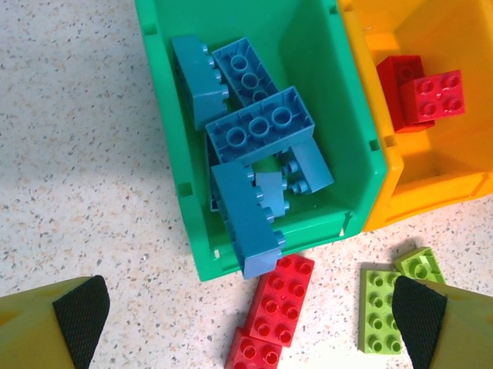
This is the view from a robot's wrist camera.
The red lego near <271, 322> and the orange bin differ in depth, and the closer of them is the red lego.
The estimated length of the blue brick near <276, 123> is 2.5 inches.
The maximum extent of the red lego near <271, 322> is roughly 2.4 inches.
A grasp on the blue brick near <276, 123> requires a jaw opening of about 1.4 inches.
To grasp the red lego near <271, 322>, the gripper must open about 1.4 inches.
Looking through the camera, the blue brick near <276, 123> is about 7.6 inches away.
